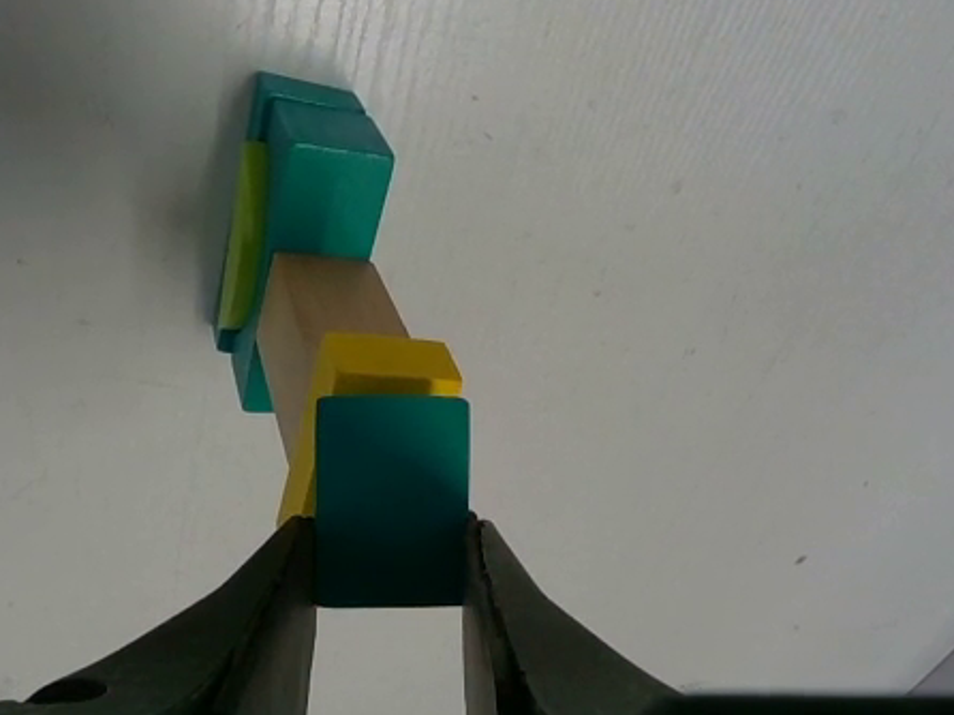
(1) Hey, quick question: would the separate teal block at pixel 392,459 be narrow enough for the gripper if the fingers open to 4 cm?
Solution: Yes
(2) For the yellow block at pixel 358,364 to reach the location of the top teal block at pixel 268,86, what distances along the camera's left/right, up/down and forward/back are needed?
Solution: Left by 2.5 cm, up by 7.0 cm, forward by 4.7 cm
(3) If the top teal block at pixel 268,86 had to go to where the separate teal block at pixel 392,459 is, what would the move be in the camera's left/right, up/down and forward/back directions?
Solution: Right by 3.1 cm, down by 8.6 cm, back by 5.2 cm
